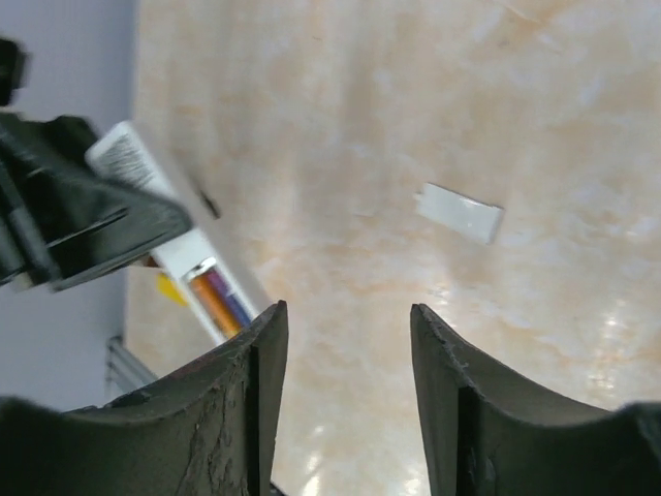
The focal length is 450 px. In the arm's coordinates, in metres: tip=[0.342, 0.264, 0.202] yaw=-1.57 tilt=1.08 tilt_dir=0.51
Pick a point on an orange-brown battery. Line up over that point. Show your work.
Orange-brown battery: at (216, 307)
Going straight down, the gripper lands at: (540, 286)
Error right in the image: about -0.123 m
Error up in the image: about -0.011 m
Image right, in the arm's axes = (cos(yaw), sin(yaw)) = (cos(-1.57), sin(-1.57)) = (0.001, -1.000)
Image up, in the arm's axes = (-sin(yaw), cos(yaw)) = (1.000, 0.001)
Move = error right * image right + error up * image up = -0.123 * (0.001, -1.000) + (-0.011) * (1.000, 0.001) = (-0.011, 0.123) m
Target = tip + move = (0.342, 0.264) + (-0.011, 0.123) = (0.331, 0.387) m
Length of the move = sqrt((-0.011)^2 + 0.123^2) = 0.123 m
Lined up before moving (within 0.02 m)? 0.123 >= 0.02, so no
